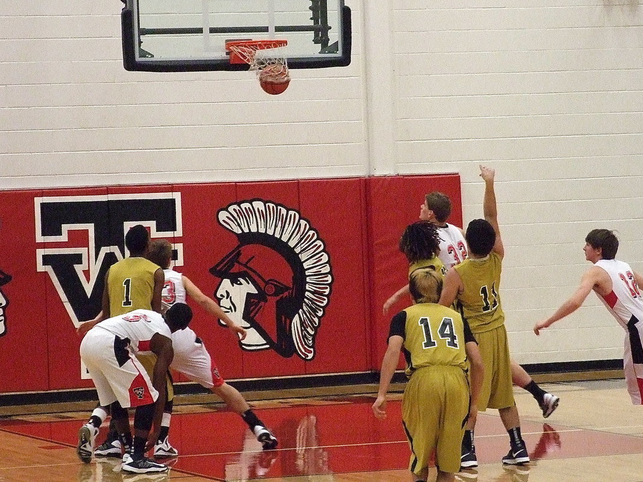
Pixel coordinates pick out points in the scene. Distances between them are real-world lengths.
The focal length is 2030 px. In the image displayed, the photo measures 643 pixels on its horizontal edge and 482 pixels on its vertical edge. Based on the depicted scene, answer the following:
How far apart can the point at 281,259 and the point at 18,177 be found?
10.5ft

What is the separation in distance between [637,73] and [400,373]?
4851 mm

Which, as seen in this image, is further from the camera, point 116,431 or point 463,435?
point 116,431

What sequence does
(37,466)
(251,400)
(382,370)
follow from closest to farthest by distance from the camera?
(382,370) < (37,466) < (251,400)

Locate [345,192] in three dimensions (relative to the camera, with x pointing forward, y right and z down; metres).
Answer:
(24.00, 0.28, -0.57)

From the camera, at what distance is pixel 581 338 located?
25187mm

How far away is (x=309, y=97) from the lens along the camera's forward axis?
23954mm

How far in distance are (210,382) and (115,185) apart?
24.4 feet

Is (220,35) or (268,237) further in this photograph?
(268,237)

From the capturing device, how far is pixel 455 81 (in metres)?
24.6

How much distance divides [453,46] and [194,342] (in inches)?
375

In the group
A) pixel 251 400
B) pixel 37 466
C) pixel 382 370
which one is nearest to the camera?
pixel 382 370

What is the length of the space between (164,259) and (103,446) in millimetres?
1563

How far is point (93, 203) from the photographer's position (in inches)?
909

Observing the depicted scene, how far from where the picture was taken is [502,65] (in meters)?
24.8

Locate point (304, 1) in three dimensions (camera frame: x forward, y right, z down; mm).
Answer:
(17939, -149, -2115)

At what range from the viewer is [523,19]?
24894 millimetres

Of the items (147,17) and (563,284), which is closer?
(147,17)

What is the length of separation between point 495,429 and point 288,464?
11.6 ft

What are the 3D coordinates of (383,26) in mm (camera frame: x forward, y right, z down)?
(24153, 738, -2548)

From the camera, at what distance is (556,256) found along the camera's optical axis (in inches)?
984

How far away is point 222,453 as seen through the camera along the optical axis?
52.6 feet

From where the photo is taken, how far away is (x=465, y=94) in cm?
2463
